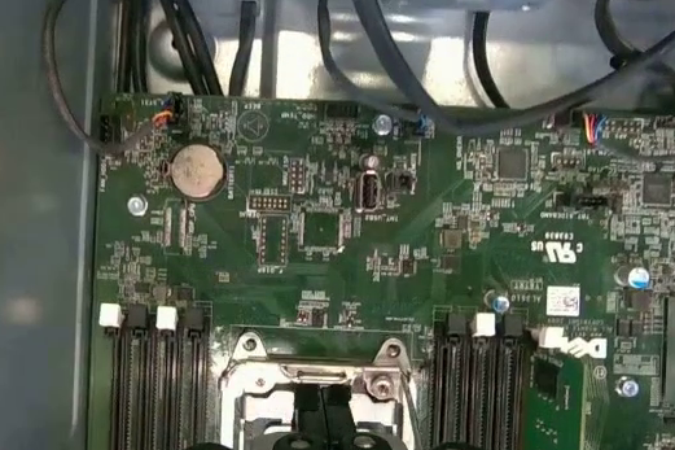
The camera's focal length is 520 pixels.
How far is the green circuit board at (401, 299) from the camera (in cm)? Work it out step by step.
Real span ≈ 22.5 cm
Opposite edges: (95, 291), (667, 307)
Span in the image = √((667 − 95)² + (307 − 291)²) = 572 px
Depth = focal length × real span ÷ span in the image = 520 × 22.5 ÷ 572 = 20.5 cm
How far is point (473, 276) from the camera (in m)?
0.201
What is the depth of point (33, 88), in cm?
15.3
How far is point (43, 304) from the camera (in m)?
0.168
